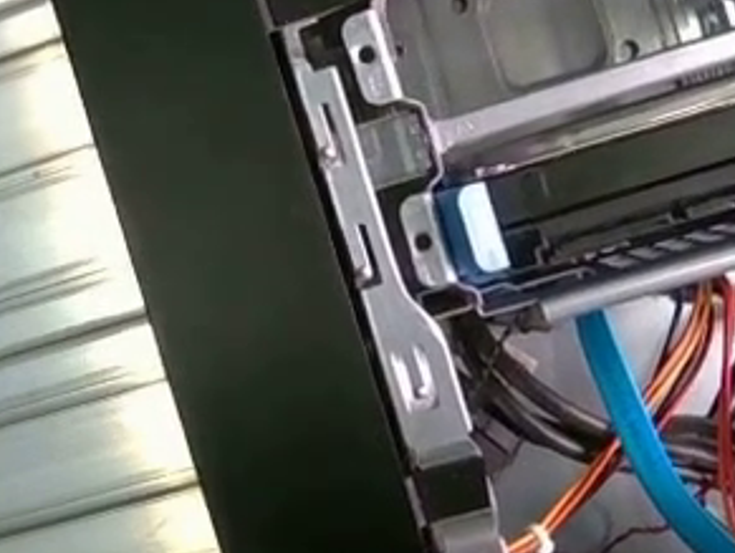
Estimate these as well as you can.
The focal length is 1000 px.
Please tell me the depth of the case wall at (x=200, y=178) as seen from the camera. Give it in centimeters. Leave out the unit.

17.2

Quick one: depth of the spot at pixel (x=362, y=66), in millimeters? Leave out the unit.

184

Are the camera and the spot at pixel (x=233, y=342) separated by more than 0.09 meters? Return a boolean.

true

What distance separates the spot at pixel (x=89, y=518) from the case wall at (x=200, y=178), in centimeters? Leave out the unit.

22.4

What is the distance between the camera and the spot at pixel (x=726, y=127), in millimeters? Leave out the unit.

189

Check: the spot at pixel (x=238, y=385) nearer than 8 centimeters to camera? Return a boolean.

false

